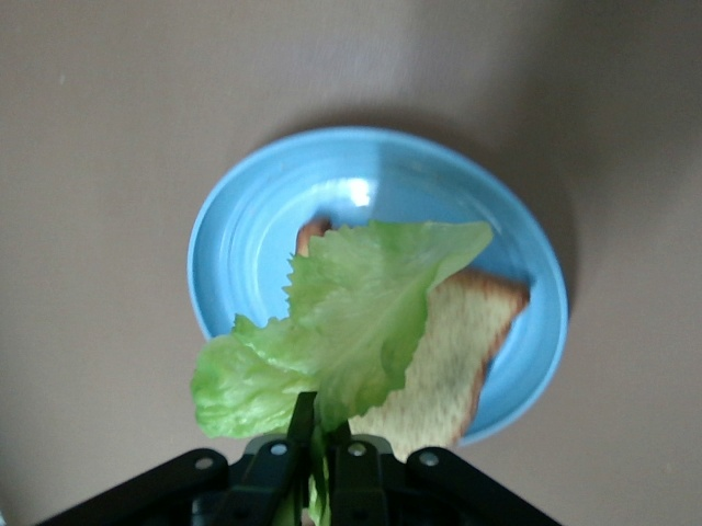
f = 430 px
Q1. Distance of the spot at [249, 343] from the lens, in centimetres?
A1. Close to 17 centimetres.

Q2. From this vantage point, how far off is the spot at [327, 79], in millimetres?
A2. About 196 millimetres from the camera.

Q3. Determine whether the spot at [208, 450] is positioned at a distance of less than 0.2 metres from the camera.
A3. yep

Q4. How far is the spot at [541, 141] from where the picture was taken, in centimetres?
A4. It's 19 centimetres away.

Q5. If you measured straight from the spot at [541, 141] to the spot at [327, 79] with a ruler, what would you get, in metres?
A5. The distance is about 0.10 metres.

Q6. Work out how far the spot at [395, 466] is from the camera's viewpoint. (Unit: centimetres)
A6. 11 centimetres.

